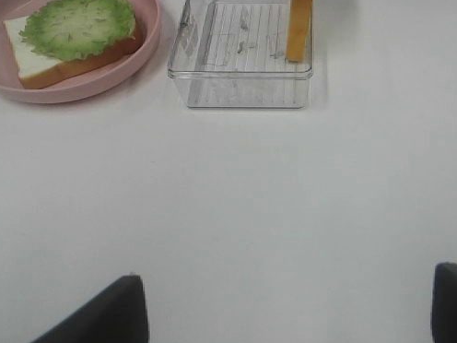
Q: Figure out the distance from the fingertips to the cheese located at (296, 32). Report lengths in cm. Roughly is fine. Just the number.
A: 37
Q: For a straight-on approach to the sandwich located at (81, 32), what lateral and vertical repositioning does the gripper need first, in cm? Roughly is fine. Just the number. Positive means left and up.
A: [20, 5]
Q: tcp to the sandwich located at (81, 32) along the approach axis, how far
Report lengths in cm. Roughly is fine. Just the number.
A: 40
